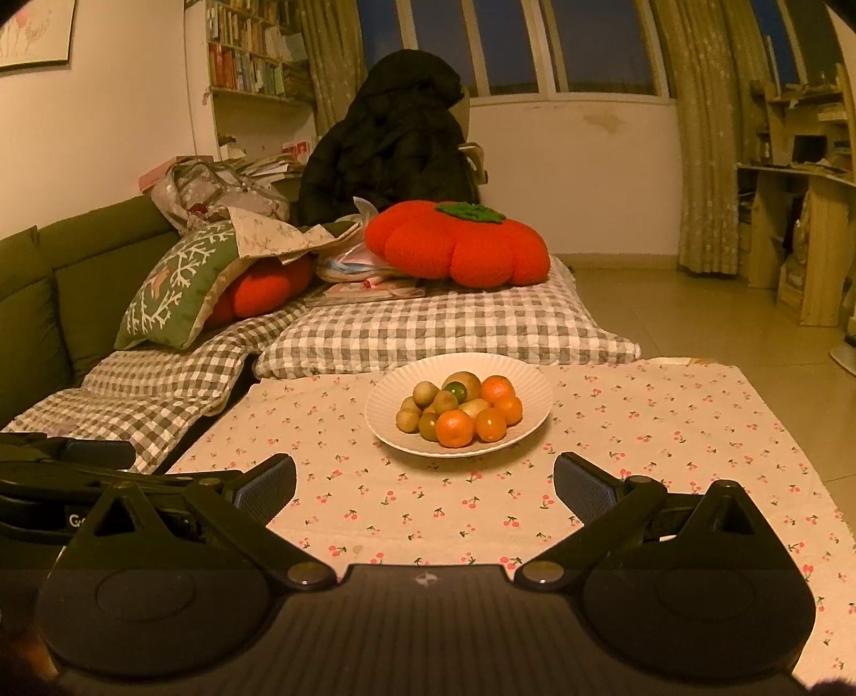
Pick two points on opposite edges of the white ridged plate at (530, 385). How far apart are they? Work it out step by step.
Physical size ~ 21.2 cm
Opposite edges: (365, 415), (552, 395)
Apparent size = sqrt((552 - 365)**2 + (415 - 395)**2) = 188 px
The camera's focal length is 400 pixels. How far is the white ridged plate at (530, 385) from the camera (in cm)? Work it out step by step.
Distance = focal length * physical size / apparent size = 400 * 21.2 / 188 = 45.1 cm
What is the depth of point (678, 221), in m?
2.015
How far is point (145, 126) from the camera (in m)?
1.095
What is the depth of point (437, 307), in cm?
65.7
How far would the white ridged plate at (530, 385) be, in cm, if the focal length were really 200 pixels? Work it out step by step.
Distance = focal length * physical size / apparent size = 200 * 21.2 / 188 = 22.6 cm
